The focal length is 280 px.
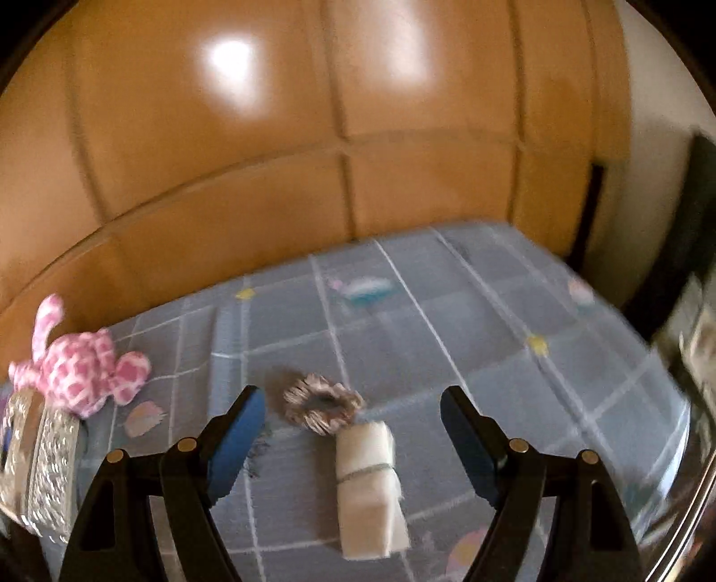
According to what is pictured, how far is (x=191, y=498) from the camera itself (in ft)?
0.155

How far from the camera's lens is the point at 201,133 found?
0.911 ft

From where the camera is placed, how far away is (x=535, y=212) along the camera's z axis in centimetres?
54.5

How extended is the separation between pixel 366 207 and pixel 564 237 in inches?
26.19

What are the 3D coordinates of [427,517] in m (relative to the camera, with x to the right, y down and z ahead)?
(0.056, 0.152, 0.158)

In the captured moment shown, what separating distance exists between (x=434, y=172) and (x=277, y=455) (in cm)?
47.5

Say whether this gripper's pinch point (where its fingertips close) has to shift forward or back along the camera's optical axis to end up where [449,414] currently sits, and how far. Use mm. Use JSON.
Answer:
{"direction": "back", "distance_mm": 33}

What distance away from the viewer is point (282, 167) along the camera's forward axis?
354 millimetres

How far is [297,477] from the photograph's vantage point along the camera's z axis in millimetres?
194

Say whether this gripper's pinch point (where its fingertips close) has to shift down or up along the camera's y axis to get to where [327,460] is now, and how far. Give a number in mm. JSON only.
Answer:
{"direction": "down", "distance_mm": 86}

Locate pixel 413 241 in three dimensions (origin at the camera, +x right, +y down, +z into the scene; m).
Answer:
(0.099, -0.115, 0.430)

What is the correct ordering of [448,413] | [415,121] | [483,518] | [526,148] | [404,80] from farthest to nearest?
1. [526,148]
2. [415,121]
3. [404,80]
4. [483,518]
5. [448,413]

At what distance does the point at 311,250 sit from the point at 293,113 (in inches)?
9.04

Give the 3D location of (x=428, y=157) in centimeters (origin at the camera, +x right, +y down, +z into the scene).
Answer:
(13.0, -26.5, 40.3)

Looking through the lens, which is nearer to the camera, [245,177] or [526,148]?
[245,177]

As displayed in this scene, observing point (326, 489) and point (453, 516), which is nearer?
point (453, 516)

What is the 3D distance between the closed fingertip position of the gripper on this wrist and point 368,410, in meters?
0.118

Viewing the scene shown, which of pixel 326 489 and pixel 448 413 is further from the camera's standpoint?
pixel 326 489

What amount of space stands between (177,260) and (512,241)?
1.886 ft

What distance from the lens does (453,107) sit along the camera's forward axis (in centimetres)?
34.8

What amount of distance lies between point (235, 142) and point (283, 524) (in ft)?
1.449

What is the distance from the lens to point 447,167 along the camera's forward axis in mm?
423

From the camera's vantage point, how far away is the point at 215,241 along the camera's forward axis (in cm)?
38.8

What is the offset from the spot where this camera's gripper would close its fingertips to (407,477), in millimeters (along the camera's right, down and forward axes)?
(42, 93, 57)

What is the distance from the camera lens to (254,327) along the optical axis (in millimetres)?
324

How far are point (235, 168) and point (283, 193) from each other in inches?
3.39

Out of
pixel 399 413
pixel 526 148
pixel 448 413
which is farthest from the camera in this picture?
pixel 526 148
